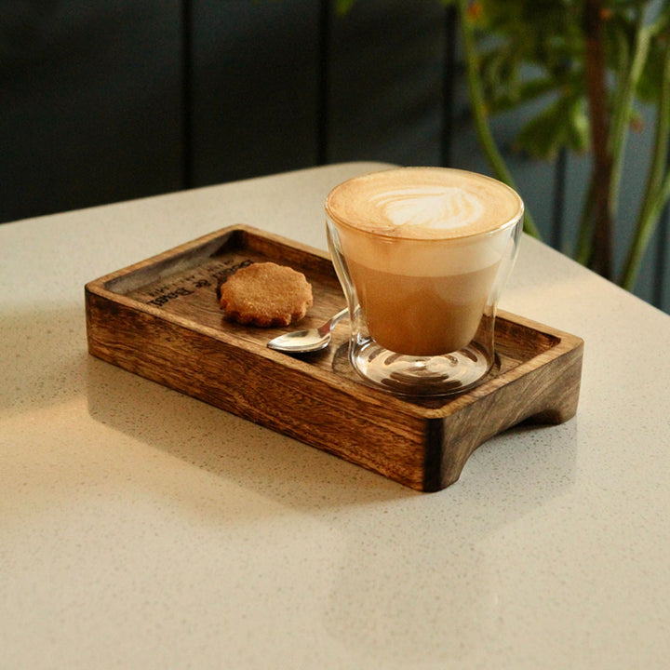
<question>What's the camera's distance to the cup's glass rim at (x=428, y=239)? No need to be exact.</question>
<answer>678 mm.</answer>
<question>The cup's glass rim at (x=428, y=239) is how far from the glass cup at (x=422, y=274)? No need to be exact.</question>
<answer>19 mm.</answer>
<question>Is it more than 1000 mm from the camera to the glass cup at (x=422, y=274)? (yes/no)</question>
<answer>No.</answer>
<question>Distance of the metal spoon at (x=307, y=337) from the lens? No need to be exact.</question>
<answer>753 mm.</answer>
<question>distance from camera to the spot at (x=107, y=530)? No need to be exact.</question>
<answer>654 mm.</answer>
<question>Which lies at the greater depth: the spot at (x=341, y=544) or the cookie at (x=266, y=295)?</question>
<answer>The cookie at (x=266, y=295).</answer>
<question>How much extra depth does the spot at (x=34, y=254) have over the spot at (x=499, y=272)? No need to be exact.</question>
<answer>205 mm.</answer>
